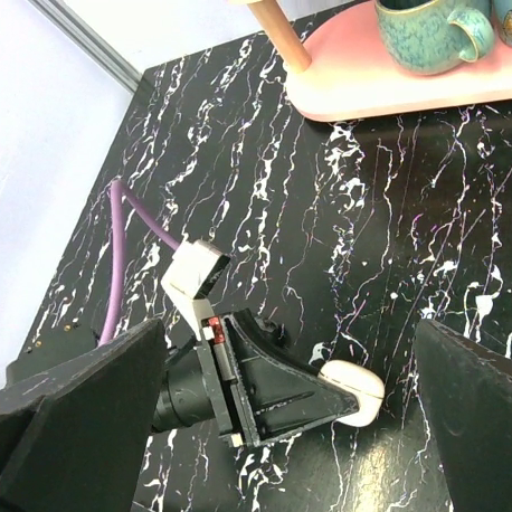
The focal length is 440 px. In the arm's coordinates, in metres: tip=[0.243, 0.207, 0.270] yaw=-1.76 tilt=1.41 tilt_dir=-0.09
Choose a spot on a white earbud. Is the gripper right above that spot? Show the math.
White earbud: at (350, 377)
Spot straight below the gripper: (461, 434)
Error right in the picture ≈ -0.062 m
Error up in the picture ≈ 0.040 m
Picture right, in the arm's axes = (cos(yaw), sin(yaw)) = (cos(-1.76), sin(-1.76)) = (-0.188, -0.982)
Picture up, in the arm's axes = (-sin(yaw), cos(yaw)) = (0.982, -0.188)
Move = error right × picture right + error up × picture up = -0.062 × (-0.188, -0.982) + 0.040 × (0.982, -0.188) = (0.051, 0.053) m
Target = tip + move = (0.243, 0.207) + (0.051, 0.053) = (0.294, 0.260) m
Length of the move = √(0.051² + 0.053²) = 0.074 m
Lined up (within 0.02 m)? 0.074 ≥ 0.02, so no
